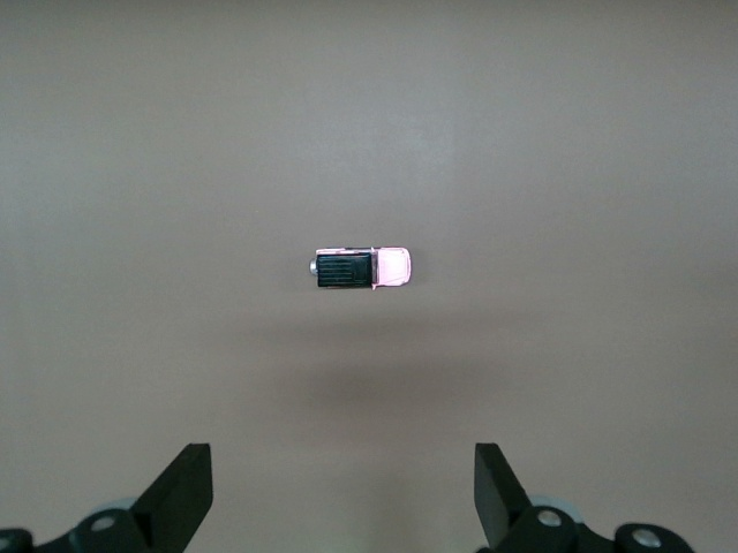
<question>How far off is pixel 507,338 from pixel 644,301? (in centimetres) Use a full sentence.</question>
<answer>The segment joining pixel 644,301 and pixel 507,338 has a length of 19.1 centimeters.</answer>
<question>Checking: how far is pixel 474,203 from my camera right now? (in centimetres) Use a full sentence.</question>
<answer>From the viewpoint of this photo, pixel 474,203 is 60.0 centimeters away.</answer>
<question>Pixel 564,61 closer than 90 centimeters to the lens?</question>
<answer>Yes</answer>
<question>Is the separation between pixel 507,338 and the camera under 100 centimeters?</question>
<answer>Yes</answer>
